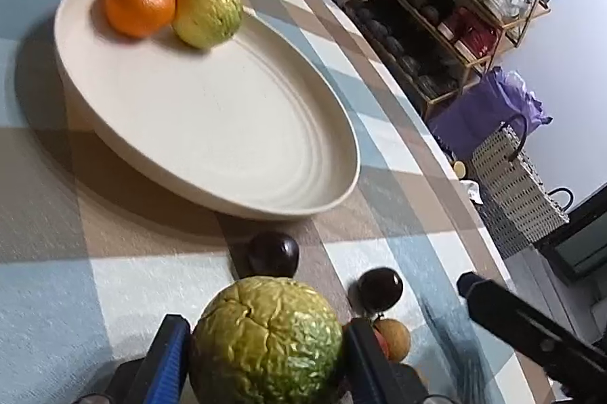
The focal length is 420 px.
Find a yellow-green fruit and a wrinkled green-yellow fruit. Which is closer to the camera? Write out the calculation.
Yellow-green fruit: at (207, 5), depth ~ 28.0 cm
Wrinkled green-yellow fruit: at (267, 338), depth ~ 10.5 cm
Depths: 10.5 < 28.0
Closer to the camera: wrinkled green-yellow fruit
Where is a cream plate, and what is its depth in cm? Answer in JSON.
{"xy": [237, 127], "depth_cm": 29.4}
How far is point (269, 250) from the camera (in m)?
0.221
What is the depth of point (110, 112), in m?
0.228
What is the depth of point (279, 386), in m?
0.099
